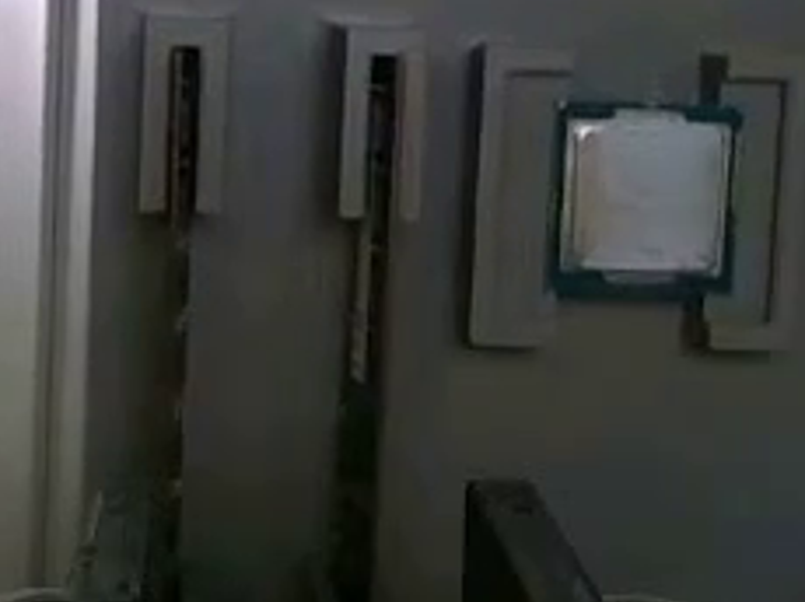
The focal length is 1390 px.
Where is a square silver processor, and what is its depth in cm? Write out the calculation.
Position in the image: (649, 169)
Edge pixels: (640, 274), (651, 110)
Apparent size = √((651 − 640)² + (274 − 110)²) = 164 px
Real size ≈ 3.2 cm
Depth = focal length × real size ÷ apparent size = 1390 × 3.2 ÷ 164 = 27.1 cm
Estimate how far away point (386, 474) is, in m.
0.278
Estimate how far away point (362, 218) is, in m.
0.254
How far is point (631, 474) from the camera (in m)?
0.280
